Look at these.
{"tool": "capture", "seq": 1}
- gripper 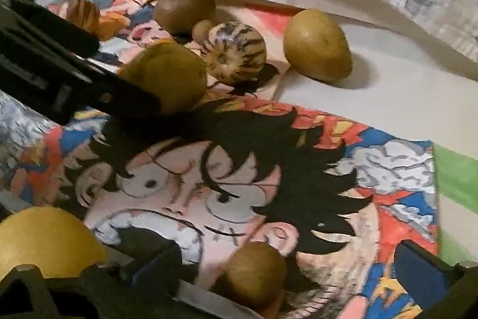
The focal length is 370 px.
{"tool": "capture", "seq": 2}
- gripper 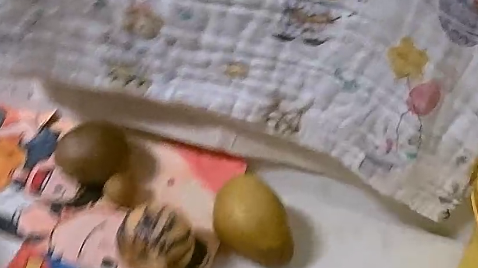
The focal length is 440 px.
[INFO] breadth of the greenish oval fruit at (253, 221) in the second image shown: 7.4 cm
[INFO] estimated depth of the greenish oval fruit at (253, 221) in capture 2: 30.3 cm
